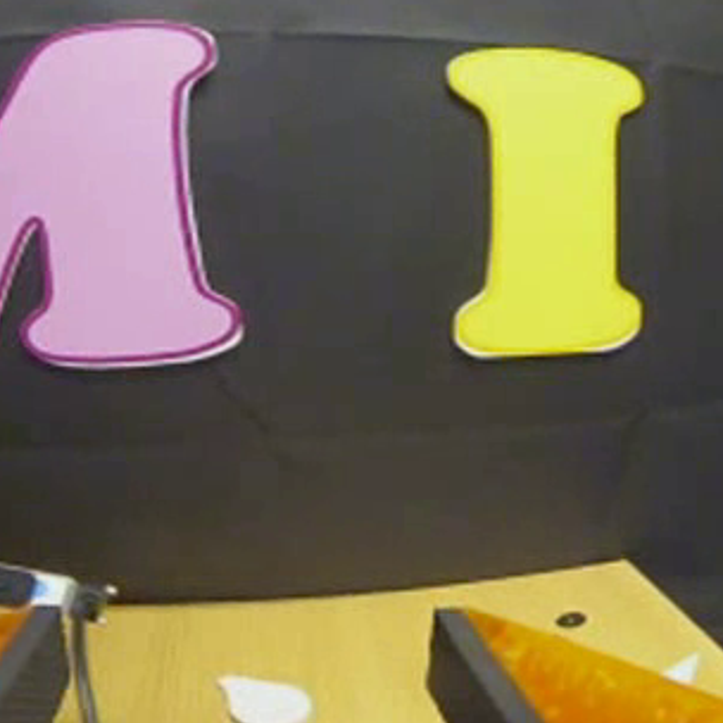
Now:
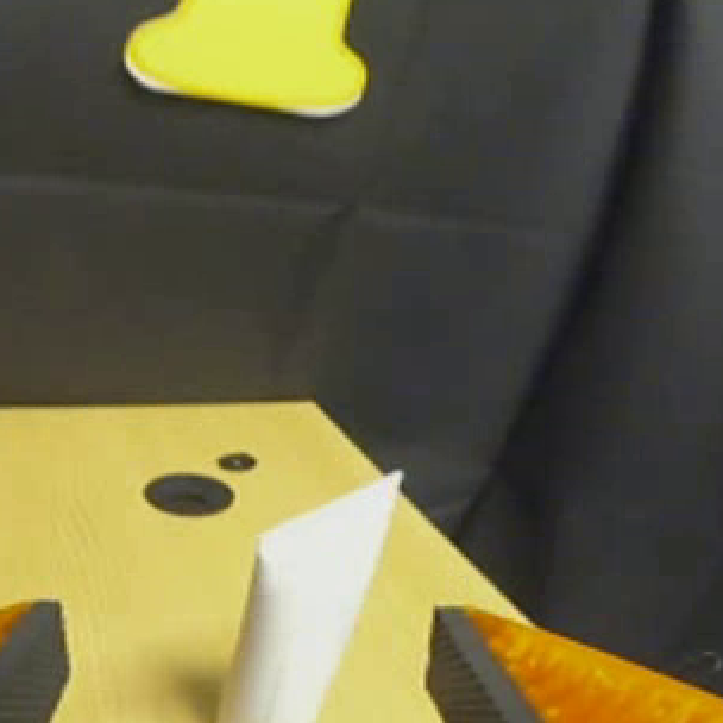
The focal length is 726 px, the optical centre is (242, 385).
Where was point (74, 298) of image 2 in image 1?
[440, 517]
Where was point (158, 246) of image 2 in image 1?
[502, 470]
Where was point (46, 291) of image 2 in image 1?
[418, 515]
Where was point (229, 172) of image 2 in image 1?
[550, 406]
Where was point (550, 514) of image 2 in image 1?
out of view
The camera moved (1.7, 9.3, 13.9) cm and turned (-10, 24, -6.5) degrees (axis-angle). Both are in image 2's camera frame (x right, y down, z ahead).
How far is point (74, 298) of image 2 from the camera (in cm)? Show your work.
Match in image 1: (440, 517)
Lens distortion: too large to triangulate
Depth ≈ 49.0 cm
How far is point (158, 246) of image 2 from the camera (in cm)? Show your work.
Match in image 1: (502, 470)
Lens distortion: too large to triangulate
Depth ≈ 48.5 cm
